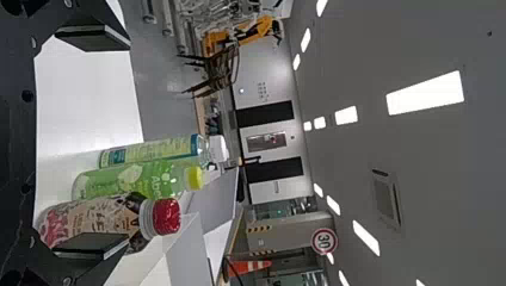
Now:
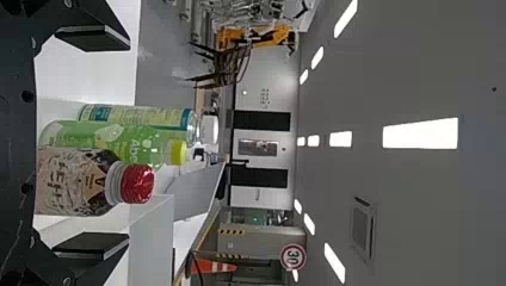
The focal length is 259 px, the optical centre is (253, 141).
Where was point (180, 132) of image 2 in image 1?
[193, 158]
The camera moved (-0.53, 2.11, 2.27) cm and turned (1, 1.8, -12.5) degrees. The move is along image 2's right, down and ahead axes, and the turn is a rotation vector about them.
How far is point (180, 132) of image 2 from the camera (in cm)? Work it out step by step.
In image 1: (193, 158)
Lens distortion: small
Corrected for the turn = (193, 158) rotated by (-1, -1.8, 12.5) degrees = (182, 148)
Disparity in y = 148 − 132 = 16 px
Pixels from centre = 148 − 141 = 7 px
Depth = (focal length × move down − pixels from centre × move ahead) ÷ disparity = (259 × 2.11 − 7 × 2.27) ÷ 16 = (546.49 − 15.89) ÷ 16 = 530.6 ÷ 16 = 33.2 cm
